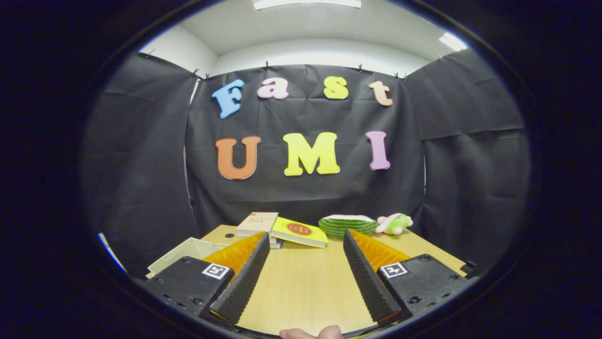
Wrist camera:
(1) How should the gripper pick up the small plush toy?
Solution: Close the jaws gently around its soft body and lift it without squeezing hard.
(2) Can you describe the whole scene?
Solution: A two-jawed gripper with orange and black fingers reaches over a light wooden table holding books, a watermelon-like item, a small plush toy and a pale tray or box. Black cloth hangs around the table, with colourful letters on it, and part of a person's hand shows at the bottom edge.
(3) Distance from camera: which is greater, the watermelon-slice plush located at (347, 224) or the wooden table located at (301, 287)?
Solution: The watermelon-slice plush
(4) What distance separates the small pink-and-green plush toy located at (395, 223) from the wooden table located at (301, 287) (centimetres)? Roughly is fine. Don't use digits.
Solution: Fifty-four centimetres
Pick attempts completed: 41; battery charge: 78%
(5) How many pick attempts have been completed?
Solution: 41 pick attempts
